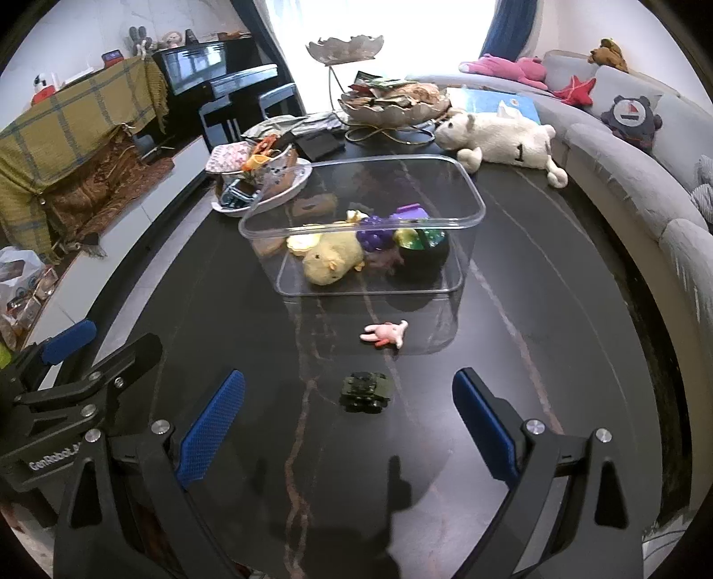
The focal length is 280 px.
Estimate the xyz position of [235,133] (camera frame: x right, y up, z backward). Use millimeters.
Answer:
(-920, 1279, -1831)

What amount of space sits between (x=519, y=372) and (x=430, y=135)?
614 millimetres

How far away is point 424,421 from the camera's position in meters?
0.20

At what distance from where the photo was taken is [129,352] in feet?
0.33

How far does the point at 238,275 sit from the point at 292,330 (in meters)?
0.13

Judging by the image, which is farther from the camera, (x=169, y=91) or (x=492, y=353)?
(x=169, y=91)

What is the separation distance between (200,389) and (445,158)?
0.39 m

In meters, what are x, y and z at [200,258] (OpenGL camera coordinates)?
(-0.243, 0.053, -0.400)

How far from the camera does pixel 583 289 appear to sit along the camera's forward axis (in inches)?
9.77

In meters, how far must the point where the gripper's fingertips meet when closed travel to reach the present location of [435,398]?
0.12

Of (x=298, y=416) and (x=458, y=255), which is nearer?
(x=298, y=416)

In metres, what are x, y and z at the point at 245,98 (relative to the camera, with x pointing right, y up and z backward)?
(-0.813, 1.509, -1.648)

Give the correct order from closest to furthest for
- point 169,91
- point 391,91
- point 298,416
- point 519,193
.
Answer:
point 298,416
point 519,193
point 391,91
point 169,91

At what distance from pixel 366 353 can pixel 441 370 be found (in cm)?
7.2

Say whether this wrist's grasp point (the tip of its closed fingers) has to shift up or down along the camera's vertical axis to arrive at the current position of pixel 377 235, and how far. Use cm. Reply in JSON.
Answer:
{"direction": "up", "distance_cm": 9.0}

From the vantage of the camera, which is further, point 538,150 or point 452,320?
point 538,150

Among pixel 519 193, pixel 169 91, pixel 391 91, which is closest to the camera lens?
pixel 519 193

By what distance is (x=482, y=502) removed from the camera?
0.14m

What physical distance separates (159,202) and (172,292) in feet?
3.86

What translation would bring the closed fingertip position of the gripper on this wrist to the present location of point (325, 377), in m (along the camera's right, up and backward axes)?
(-0.022, -0.043, -0.112)

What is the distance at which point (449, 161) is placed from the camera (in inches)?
11.39

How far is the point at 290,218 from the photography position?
1.238 ft

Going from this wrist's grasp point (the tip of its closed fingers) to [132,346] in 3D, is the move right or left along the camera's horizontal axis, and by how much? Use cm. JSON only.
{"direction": "left", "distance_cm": 11.0}

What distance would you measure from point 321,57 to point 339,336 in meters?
0.63

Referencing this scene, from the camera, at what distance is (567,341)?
214mm

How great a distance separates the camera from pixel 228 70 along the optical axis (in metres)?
1.90

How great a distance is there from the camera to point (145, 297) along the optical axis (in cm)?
102.4
